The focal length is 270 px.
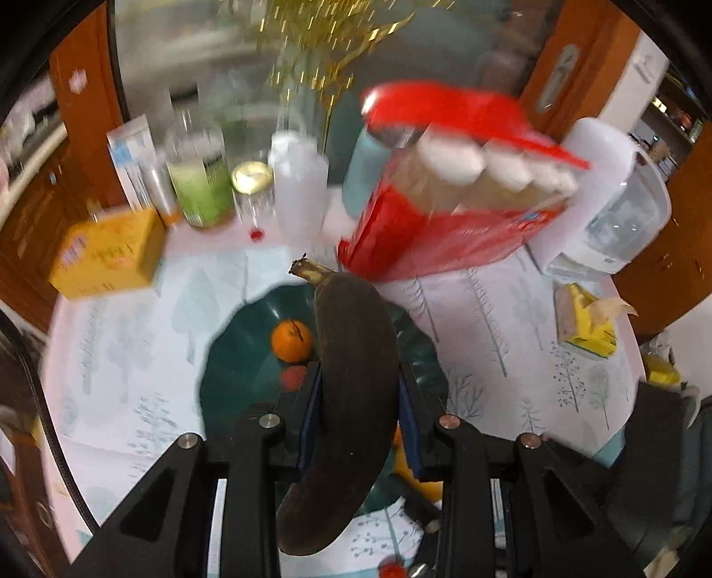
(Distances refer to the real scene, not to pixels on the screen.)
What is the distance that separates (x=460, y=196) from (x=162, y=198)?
341 mm

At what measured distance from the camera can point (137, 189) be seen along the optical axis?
271 mm

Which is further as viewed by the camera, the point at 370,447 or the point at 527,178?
the point at 527,178

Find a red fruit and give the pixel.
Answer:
(294, 378)

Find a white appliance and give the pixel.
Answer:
(623,200)

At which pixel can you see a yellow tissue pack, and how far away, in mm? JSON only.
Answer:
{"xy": [588, 325], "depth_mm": 299}

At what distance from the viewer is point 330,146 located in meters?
0.36

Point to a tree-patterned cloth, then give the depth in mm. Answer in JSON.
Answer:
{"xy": [490, 338], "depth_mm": 318}

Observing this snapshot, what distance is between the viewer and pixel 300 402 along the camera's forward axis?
0.277 ft

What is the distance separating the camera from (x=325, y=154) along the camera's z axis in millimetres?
372

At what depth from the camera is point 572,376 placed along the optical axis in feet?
1.03

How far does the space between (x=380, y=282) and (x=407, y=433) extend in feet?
0.84

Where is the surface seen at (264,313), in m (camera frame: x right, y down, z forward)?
(-0.090, 0.012, 0.264)

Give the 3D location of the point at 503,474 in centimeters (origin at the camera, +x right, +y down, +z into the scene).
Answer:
(4.5, 5.2, 6.1)

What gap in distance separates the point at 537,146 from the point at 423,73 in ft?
0.68

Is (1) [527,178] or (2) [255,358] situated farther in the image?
(2) [255,358]

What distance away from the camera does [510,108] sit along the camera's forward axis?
0.523 feet

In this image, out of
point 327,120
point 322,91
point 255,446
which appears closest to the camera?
point 255,446

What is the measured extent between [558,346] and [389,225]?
33.5 centimetres

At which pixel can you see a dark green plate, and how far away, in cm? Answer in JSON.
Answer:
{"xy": [236, 356], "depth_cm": 24.3}

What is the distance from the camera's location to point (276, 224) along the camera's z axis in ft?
1.13

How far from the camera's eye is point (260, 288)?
29.8 centimetres

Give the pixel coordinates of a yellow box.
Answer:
(107, 258)
